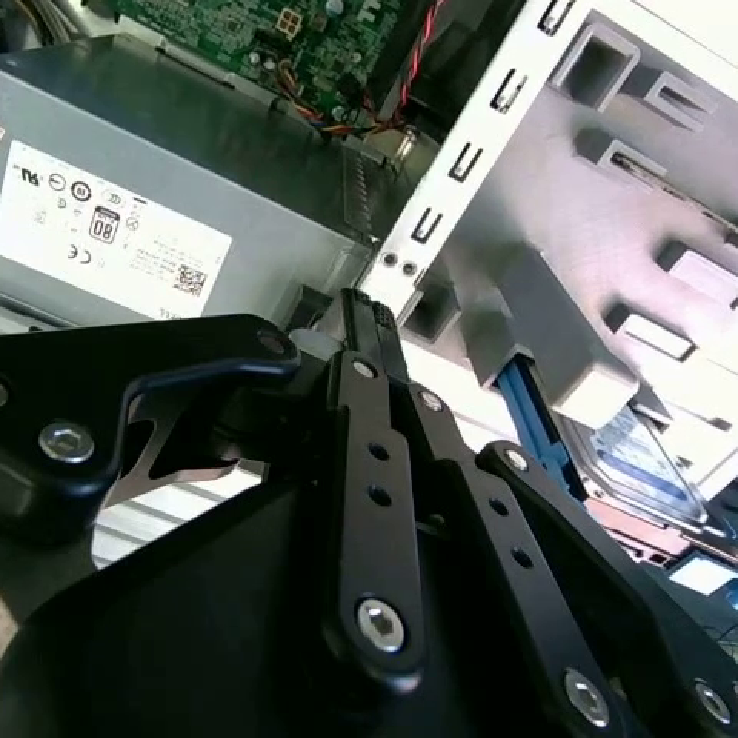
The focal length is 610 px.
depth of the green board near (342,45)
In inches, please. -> 11.8 inches
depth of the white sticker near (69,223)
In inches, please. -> 8.2 inches
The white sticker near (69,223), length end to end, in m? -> 0.077 metres
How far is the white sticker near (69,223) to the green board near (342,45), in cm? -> 17.3 centimetres
